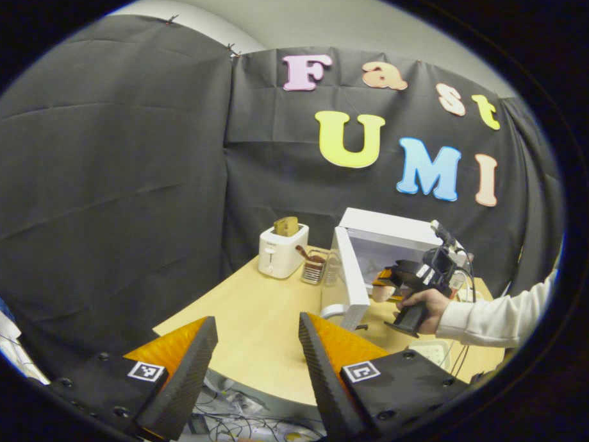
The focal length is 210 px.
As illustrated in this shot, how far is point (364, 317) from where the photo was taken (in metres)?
0.548

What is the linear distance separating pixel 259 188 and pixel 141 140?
0.664 metres

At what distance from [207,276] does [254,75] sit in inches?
54.80

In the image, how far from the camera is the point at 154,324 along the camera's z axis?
686 millimetres

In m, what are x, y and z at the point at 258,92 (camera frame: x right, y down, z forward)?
(-0.163, -0.829, 0.933)

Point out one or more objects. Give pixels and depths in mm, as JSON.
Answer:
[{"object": "wooden worktop", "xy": [258, 326], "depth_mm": 487}, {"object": "toaster", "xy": [282, 250], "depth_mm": 695}]

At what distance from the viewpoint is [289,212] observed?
1.082 metres

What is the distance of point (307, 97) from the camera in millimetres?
900

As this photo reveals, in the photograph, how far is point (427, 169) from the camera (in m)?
0.855

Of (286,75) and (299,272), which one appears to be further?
(286,75)

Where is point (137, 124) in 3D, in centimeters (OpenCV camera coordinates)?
(-54.8, -41.7, 49.8)

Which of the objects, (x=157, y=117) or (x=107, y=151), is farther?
(x=157, y=117)

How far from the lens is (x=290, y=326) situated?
504mm

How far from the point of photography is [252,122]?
3.206 ft

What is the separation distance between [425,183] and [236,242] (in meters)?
1.137

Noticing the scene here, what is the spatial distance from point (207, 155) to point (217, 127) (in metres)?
0.189

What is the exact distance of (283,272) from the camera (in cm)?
71.8

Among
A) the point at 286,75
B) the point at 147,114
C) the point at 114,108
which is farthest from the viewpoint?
the point at 286,75
